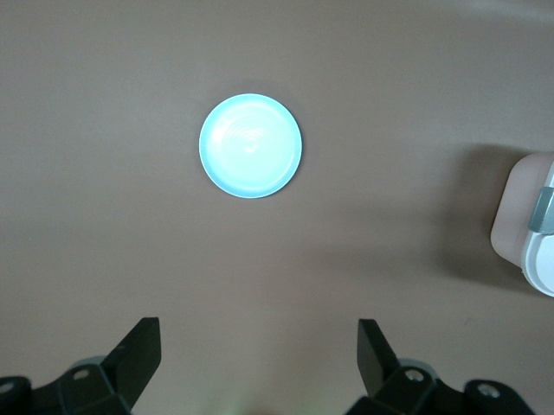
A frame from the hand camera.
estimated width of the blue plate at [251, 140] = 18.4 cm
